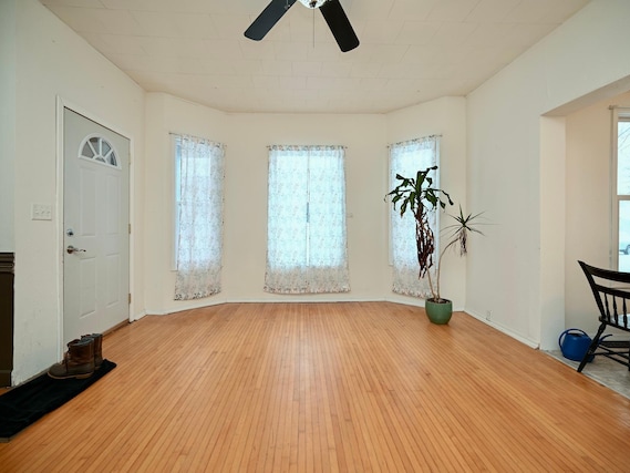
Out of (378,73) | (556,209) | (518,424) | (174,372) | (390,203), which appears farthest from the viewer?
(390,203)

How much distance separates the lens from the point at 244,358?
8.82ft

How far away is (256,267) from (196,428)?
291cm

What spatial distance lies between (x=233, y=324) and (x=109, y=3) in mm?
3175

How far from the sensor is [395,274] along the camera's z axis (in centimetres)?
449

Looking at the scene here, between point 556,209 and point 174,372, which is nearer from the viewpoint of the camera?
point 174,372

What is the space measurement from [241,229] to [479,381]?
3478 mm

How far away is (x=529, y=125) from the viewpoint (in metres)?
2.97

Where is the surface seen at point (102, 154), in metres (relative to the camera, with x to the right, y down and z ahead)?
(-2.18, -0.84, 3.14)

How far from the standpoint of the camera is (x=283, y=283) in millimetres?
4538

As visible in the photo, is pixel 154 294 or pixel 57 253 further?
pixel 154 294

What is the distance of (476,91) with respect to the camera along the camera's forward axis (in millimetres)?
3832

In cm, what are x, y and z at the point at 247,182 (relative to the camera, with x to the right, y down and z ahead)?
(-101, -81, 457)

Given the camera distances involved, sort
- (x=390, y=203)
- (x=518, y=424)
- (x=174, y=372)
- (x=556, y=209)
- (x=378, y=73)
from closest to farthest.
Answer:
(x=518, y=424), (x=174, y=372), (x=556, y=209), (x=378, y=73), (x=390, y=203)

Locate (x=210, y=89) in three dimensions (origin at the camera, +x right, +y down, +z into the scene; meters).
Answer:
(-1.29, -1.82, 3.77)

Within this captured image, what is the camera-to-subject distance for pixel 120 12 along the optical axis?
248cm

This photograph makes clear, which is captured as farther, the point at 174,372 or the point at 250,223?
the point at 250,223

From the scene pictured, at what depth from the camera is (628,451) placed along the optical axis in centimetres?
157

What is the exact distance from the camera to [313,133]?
15.1 ft

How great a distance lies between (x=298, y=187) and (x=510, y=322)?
123 inches

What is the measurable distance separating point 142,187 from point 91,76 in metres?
1.32

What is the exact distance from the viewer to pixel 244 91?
12.6 feet

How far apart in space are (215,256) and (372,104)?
10.1 ft
